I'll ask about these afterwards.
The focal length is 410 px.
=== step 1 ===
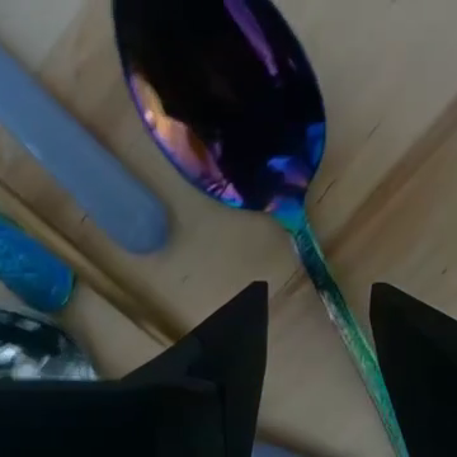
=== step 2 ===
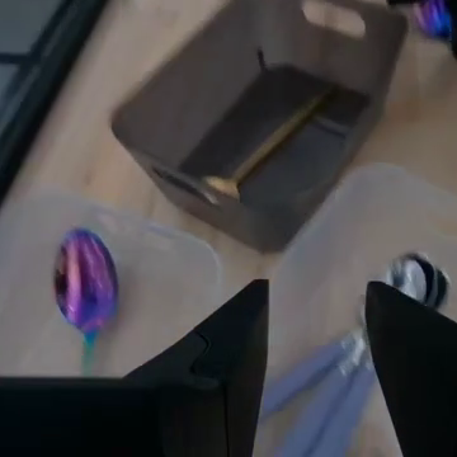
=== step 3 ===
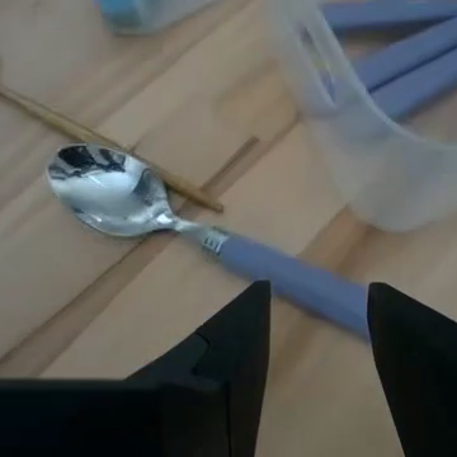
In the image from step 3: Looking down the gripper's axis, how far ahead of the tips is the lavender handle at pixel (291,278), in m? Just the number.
0.053
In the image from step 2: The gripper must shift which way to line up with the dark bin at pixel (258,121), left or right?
left
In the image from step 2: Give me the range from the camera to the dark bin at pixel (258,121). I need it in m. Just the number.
0.360
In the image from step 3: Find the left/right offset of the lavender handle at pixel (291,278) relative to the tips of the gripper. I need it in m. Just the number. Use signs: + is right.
-0.009
